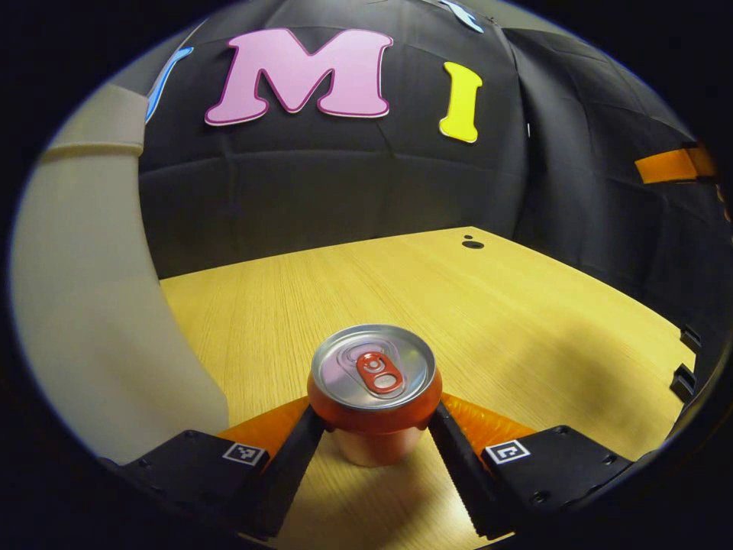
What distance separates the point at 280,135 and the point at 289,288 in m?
0.314

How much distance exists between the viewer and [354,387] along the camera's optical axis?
3.52 inches

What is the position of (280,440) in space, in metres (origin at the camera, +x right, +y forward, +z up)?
(-0.038, 0.078, -0.081)

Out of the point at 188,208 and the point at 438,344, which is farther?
the point at 188,208

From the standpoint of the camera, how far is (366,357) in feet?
0.329

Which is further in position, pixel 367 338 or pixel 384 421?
pixel 367 338

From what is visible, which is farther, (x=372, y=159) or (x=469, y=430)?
(x=372, y=159)

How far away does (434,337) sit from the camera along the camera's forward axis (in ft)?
0.878

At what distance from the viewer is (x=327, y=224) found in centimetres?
50.8

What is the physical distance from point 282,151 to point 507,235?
801 millimetres

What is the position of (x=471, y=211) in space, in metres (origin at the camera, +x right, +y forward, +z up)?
(0.309, 0.654, 0.218)

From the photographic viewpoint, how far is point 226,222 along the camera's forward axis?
1.344 ft

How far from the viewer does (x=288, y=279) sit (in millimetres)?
406

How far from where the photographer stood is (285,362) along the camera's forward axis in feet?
0.776

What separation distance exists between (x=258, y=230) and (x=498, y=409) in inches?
19.80

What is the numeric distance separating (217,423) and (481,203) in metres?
0.797

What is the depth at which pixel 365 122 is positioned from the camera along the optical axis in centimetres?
39.9

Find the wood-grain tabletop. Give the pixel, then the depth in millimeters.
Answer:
[468, 306], 319 millimeters

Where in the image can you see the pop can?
(376, 393)
